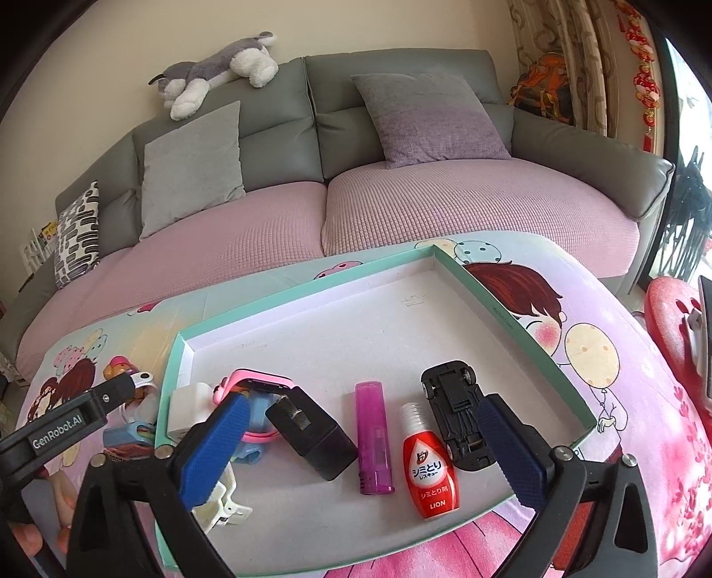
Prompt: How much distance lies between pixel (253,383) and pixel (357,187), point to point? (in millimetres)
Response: 534 millimetres.

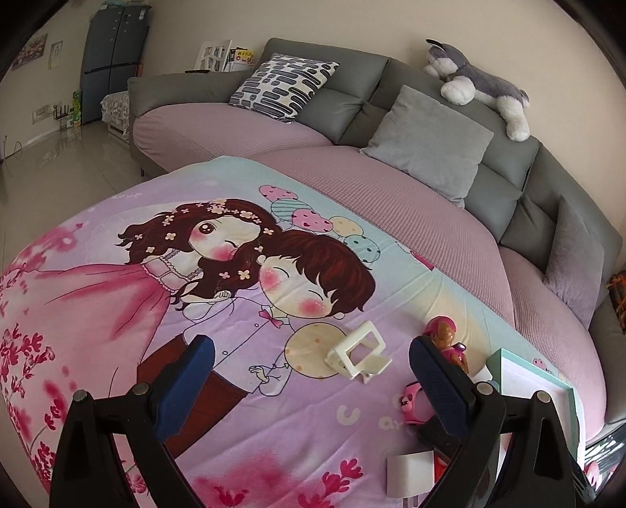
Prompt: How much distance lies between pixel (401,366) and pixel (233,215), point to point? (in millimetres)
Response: 279 millimetres.

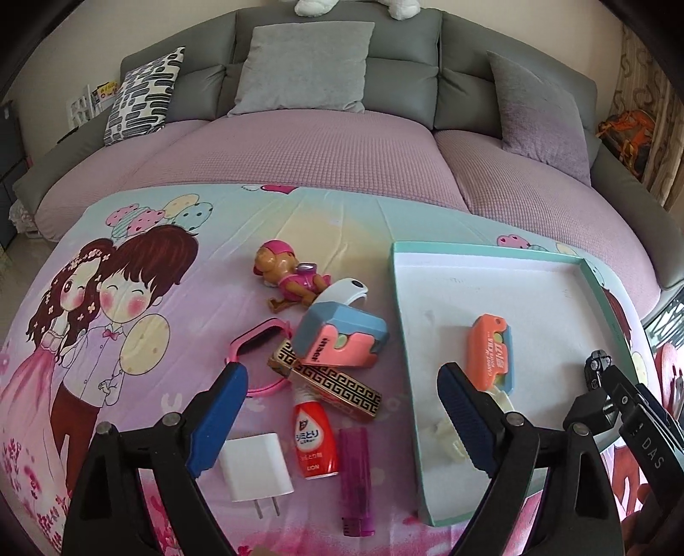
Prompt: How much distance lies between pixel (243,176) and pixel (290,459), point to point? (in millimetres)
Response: 407 millimetres.

